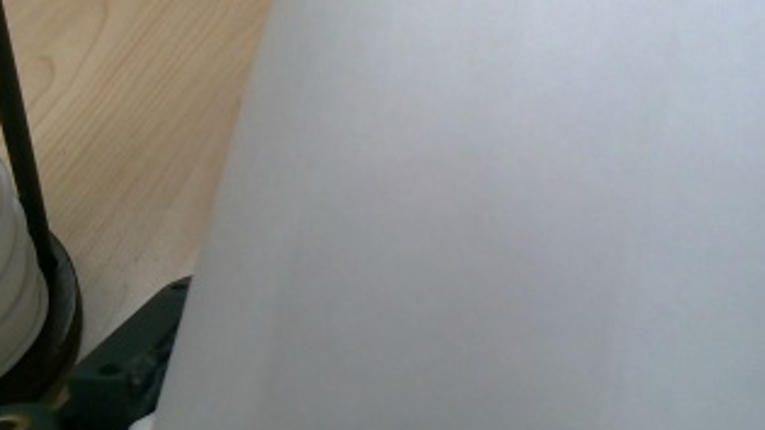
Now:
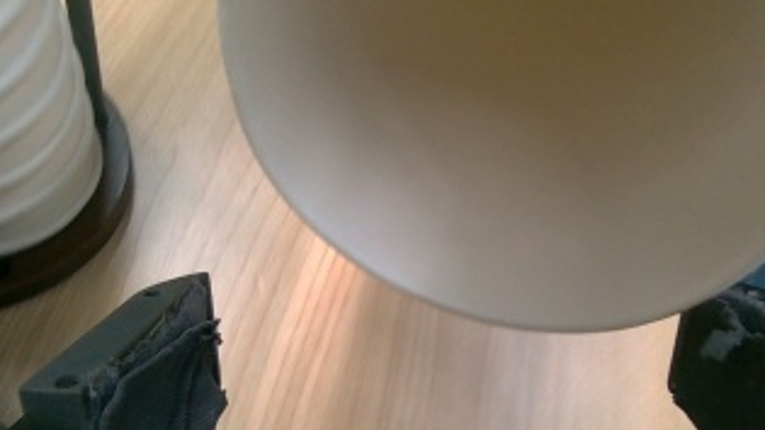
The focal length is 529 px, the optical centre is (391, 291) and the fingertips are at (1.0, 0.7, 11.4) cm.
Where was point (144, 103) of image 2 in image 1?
[96, 245]
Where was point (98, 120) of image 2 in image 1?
[45, 266]
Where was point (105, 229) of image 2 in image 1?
[49, 373]
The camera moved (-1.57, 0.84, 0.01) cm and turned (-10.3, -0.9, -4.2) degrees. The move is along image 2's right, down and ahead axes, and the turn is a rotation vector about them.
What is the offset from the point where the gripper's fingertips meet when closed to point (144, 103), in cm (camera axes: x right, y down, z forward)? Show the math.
In image 1: (96, 245)
Lens distortion: small
Without the rotation = (96, 245) rotated by (10.3, 0.9, 4.2) degrees = (104, 125)
Shift in x = 104 - 144 = -40 px
Pixels from centre = 104 - 391 = -287 px
Depth = (focal length × move right - pixels from centre × move ahead) / shift = (529 × (-1.57) - (-287) × 0.01) / (-40) = (-830.53 - (-2.87)) / (-40) = -827.66 / (-40) = 20.7 cm
Right of the camera = (x - centre x) × depth / focal length = (144 - 391) × 20.7 / 529 = -9.7 cm
Down from the camera = (y - centre y) × depth / focal length = (103 - 291) × 20.7 / 529 = -7.4 cm
From the fingertips = (right, down, depth) - fingertips = (-9.7, -7.4, 20.7) - (1.0, 0.7, 11.4) = (-10.7, -8.1, 9.3) cm
Between the fingers? no
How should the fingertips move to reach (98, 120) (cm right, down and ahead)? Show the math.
In image 1: (45, 266)
Lens distortion: small
Without the rotation = (45, 266) rotated by (10.3, 0.9, 4.2) degrees = (53, 144)
Shift in x = 53 - 98 = -45 px
Pixels from centre = 53 - 391 = -338 px
Depth = (focal length × move right - pixels from centre × move ahead) / shift = (529 × (-1.57) - (-338) × 0.01) / (-45) = (-830.53 - (-3.38)) / (-45) = -827.15 / (-45) = 18.4 cm
Right of the camera = (x - centre x) × depth / focal length = (98 - 391) × 18.4 / 529 = -10.2 cm
Down from the camera = (y - centre y) × depth / focal length = (120 - 291) × 18.4 / 529 = -5.9 cm
From the fingertips = (right, down, depth) - fingertips = (-10.2, -5.9, 18.4) - (1.0, 0.7, 11.4) = (-11.2, -6.6, 7.0) cm
Between the fingers? no
